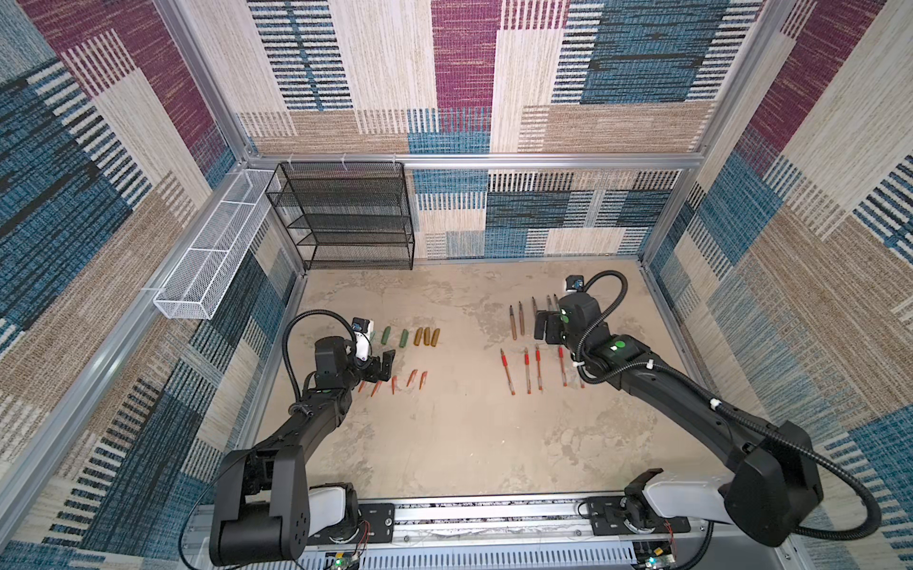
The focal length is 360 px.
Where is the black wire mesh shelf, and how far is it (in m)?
(341, 215), 1.113 m
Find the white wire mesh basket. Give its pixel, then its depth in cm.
(195, 286), 71.9 cm
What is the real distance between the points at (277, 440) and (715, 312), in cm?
102.8
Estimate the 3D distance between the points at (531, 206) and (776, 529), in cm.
89.5
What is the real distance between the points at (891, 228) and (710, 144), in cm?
47.0
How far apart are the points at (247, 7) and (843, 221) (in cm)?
116.2
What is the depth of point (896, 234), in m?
0.54
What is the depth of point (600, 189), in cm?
106.5
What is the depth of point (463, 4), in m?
0.70
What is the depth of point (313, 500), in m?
0.54
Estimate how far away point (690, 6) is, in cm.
71.8
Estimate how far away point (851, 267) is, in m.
0.60
